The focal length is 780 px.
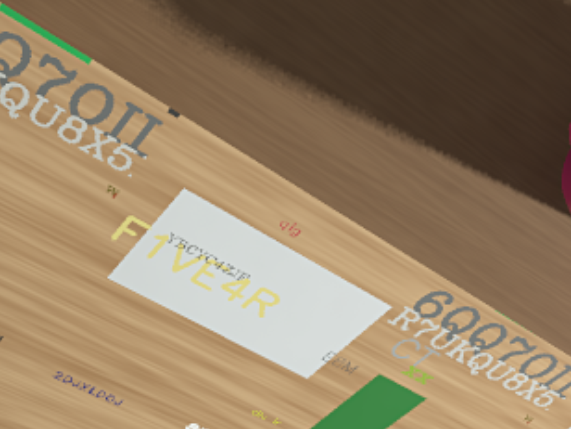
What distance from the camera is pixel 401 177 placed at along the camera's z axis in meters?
0.32

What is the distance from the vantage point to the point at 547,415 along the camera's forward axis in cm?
41.5

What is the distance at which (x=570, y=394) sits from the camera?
404 millimetres

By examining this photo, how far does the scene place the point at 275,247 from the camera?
1.132ft

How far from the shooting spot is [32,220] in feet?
1.11

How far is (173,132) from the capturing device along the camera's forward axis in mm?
308

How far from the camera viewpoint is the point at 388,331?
1.238 feet

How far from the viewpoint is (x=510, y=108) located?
295 millimetres

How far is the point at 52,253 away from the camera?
35.1 cm
